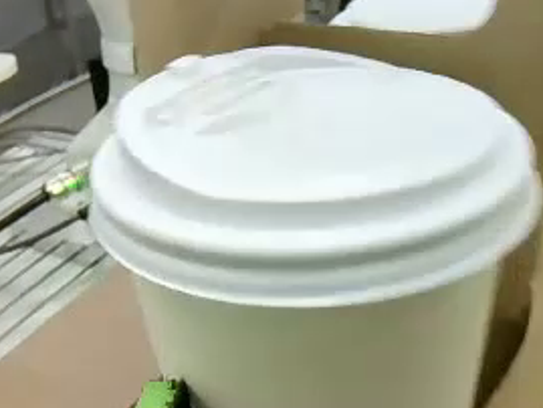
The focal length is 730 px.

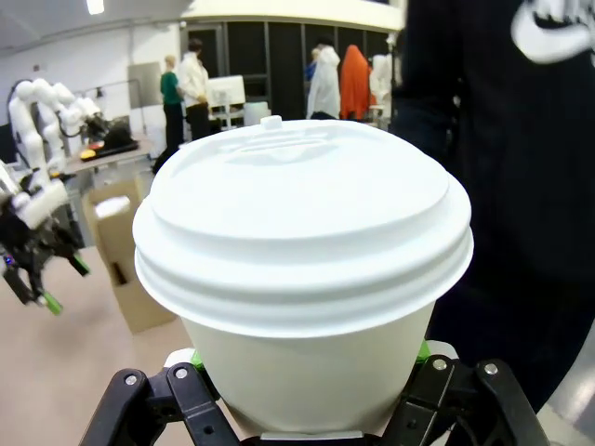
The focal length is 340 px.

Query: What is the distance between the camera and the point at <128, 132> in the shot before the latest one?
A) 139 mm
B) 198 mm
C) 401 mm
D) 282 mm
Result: A) 139 mm
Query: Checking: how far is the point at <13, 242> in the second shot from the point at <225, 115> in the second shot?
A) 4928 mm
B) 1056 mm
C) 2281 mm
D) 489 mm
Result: A) 4928 mm
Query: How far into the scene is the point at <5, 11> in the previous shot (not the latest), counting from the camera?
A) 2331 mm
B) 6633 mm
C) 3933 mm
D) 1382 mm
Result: C) 3933 mm
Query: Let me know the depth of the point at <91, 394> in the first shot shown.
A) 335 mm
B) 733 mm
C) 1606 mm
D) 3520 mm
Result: A) 335 mm
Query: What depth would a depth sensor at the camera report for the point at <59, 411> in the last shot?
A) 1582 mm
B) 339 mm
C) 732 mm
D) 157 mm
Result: B) 339 mm
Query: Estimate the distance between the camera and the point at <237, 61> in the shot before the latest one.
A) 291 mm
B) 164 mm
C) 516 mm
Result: B) 164 mm
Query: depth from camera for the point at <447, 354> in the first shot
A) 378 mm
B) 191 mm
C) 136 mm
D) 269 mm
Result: C) 136 mm
